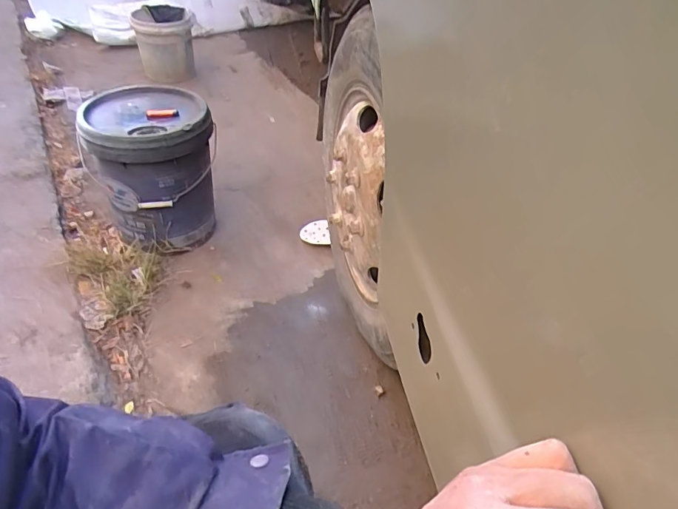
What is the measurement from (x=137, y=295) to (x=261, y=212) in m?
0.471

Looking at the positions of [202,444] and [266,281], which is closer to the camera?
[202,444]

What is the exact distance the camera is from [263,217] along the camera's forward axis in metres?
1.455

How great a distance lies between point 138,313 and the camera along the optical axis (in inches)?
44.52

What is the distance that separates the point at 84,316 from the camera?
1090 millimetres

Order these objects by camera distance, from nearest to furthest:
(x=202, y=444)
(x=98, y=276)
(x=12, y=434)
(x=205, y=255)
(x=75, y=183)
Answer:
(x=12, y=434), (x=202, y=444), (x=98, y=276), (x=205, y=255), (x=75, y=183)

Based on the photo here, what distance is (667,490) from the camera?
0.668 ft

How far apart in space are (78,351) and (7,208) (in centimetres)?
67.2

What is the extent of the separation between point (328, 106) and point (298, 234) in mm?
438

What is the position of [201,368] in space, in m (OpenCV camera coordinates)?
(-0.318, 0.265, 1.069)

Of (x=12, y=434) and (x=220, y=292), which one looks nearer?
(x=12, y=434)

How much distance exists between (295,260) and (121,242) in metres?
0.483

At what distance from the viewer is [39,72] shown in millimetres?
2387

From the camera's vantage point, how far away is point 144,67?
2.508 metres

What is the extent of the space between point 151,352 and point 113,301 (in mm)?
176

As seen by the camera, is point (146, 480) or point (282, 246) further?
point (282, 246)

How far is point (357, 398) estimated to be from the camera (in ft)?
3.362

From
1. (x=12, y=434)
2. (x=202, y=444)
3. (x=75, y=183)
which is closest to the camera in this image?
(x=12, y=434)

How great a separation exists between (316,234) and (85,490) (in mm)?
1138

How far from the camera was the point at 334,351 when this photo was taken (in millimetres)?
1096

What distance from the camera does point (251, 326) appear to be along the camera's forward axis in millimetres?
1146

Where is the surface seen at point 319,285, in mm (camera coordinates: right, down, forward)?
(-53, 85, 1244)

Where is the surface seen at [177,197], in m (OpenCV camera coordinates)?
(-0.421, -0.147, 1.202)
